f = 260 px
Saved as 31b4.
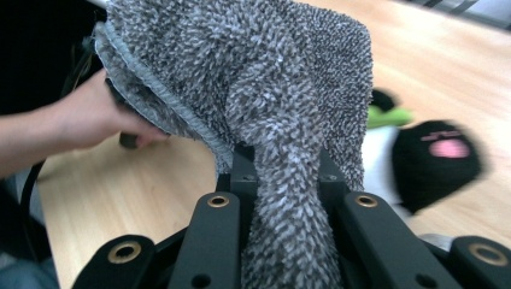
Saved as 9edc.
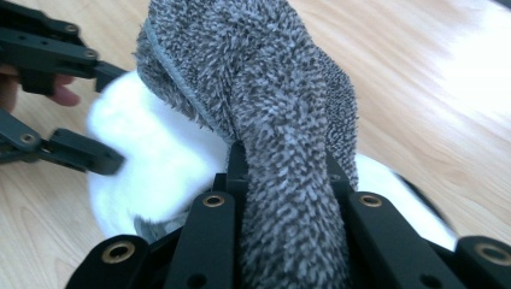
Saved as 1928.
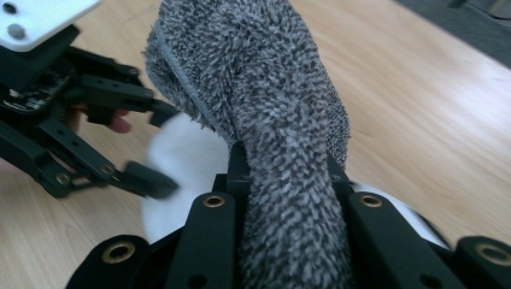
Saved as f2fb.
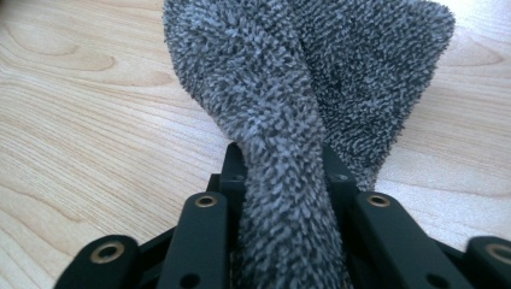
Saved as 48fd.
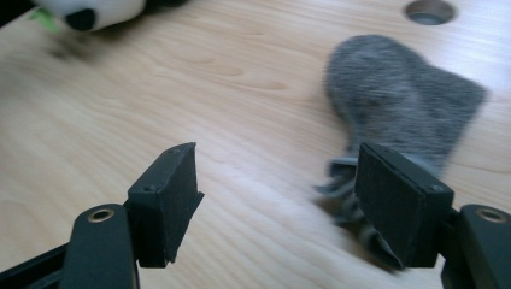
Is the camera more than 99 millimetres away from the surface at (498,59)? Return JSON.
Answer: {"answer": true}
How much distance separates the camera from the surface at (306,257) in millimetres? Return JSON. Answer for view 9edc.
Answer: {"answer_mm": 61}
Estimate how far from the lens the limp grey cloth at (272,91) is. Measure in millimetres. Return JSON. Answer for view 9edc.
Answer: {"answer_mm": 84}
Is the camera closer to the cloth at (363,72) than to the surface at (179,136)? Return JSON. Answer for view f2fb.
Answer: {"answer": true}
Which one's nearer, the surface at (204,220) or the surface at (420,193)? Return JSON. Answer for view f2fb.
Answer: {"answer": "surface at (204,220)"}
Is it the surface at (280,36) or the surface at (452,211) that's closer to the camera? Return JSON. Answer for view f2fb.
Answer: {"answer": "surface at (280,36)"}
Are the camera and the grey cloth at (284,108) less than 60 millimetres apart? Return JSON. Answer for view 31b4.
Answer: {"answer": false}
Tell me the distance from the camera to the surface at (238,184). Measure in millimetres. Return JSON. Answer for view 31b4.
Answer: {"answer_mm": 77}
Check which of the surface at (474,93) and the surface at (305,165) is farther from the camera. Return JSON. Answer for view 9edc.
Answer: {"answer": "surface at (474,93)"}
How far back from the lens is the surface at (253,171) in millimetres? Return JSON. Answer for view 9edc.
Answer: {"answer_mm": 79}
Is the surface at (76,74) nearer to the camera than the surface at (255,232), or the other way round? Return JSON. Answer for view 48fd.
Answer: {"answer": "surface at (255,232)"}
